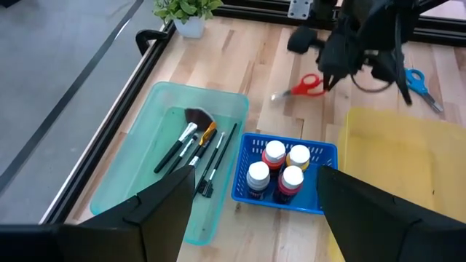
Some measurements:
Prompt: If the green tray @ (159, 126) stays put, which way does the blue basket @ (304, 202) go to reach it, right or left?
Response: Left

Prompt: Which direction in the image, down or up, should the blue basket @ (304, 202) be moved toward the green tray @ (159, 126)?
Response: Up

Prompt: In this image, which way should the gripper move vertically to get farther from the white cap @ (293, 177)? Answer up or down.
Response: Up

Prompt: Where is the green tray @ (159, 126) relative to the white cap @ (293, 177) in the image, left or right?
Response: Left

